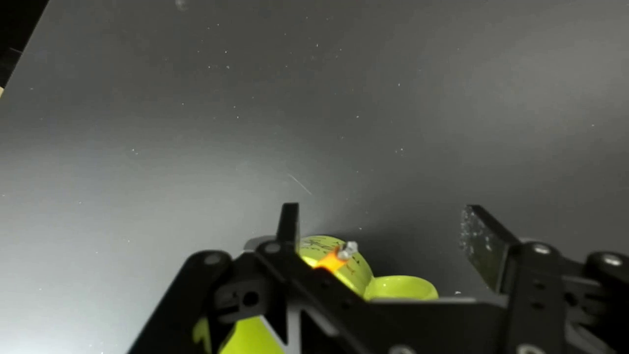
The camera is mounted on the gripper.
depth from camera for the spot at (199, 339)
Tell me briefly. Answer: Depth: 8.4 cm.
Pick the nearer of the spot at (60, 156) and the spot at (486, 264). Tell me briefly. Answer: The spot at (486, 264).
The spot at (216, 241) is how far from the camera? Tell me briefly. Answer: Maybe 29.4 cm.
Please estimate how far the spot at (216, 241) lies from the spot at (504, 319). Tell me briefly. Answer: approx 24.5 cm
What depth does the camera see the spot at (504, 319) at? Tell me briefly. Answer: Looks like 8.5 cm.
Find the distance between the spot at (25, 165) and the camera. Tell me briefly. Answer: It's 32.9 cm away.
